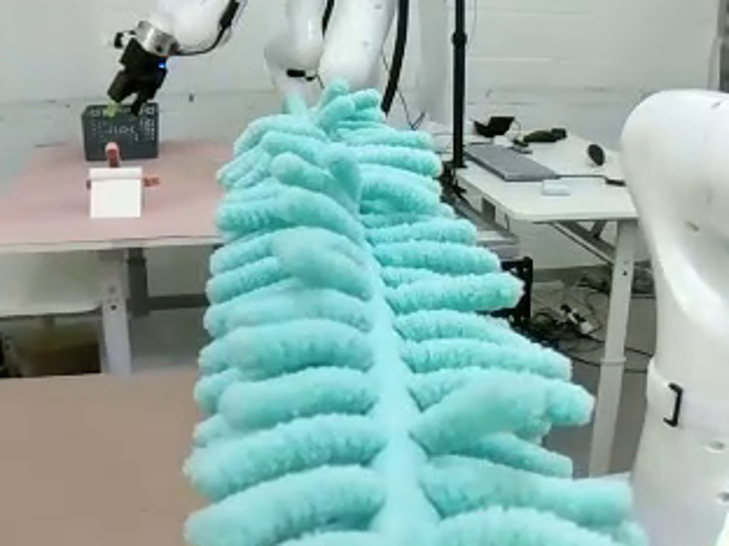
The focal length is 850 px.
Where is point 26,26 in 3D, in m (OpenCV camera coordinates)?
(-1.266, -0.931, 2.923)

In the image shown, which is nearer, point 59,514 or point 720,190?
point 59,514

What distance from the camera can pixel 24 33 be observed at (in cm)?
292.5

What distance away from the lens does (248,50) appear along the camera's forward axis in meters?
3.107

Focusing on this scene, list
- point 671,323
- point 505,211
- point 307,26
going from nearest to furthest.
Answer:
point 671,323 → point 505,211 → point 307,26

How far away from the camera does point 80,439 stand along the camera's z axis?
1.976 feet

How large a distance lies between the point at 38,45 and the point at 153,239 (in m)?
1.888

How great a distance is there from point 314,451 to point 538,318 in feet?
10.225

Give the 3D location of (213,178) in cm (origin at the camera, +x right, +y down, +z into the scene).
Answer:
(-34.4, -21.7, 190.6)

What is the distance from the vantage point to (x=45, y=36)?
295.2 cm

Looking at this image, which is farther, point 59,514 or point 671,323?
point 671,323

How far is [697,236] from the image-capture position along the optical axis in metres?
0.618

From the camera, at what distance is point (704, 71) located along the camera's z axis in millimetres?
3784

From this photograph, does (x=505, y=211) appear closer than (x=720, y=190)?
No

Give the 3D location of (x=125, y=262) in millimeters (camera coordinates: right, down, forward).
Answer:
(-454, -20, 1564)

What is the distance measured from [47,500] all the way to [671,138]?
0.519 metres

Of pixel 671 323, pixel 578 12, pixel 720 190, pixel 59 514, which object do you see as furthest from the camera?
pixel 578 12

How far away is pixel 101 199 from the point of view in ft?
5.405

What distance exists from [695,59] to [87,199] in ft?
10.087

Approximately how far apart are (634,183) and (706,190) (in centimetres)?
7.7

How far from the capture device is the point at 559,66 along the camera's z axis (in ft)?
11.618

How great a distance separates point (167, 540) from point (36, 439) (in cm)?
17.1

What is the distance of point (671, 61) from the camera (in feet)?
12.180
